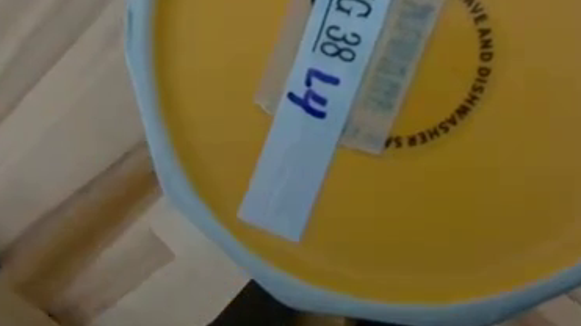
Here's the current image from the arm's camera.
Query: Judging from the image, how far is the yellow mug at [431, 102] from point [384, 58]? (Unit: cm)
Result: 0.7
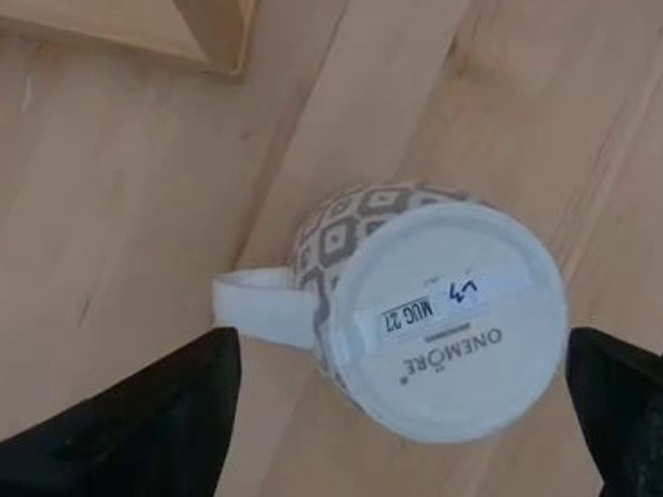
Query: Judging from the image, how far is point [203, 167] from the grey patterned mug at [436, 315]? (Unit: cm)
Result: 13.1
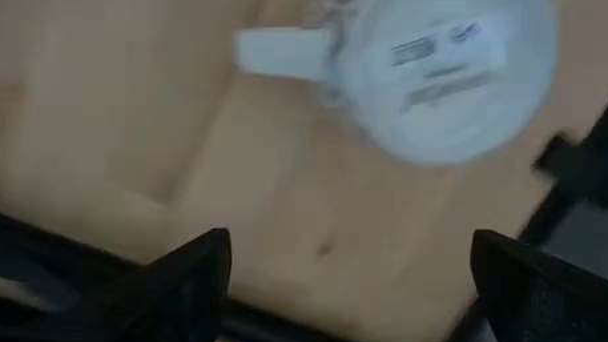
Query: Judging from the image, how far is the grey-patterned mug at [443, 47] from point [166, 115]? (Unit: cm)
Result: 15.3
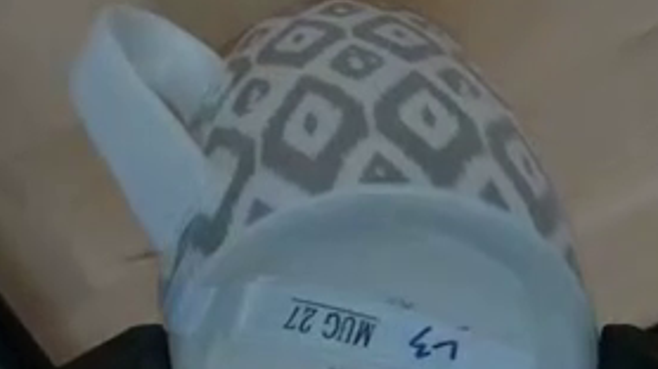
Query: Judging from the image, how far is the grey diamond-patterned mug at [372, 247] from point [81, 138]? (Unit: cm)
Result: 12.3
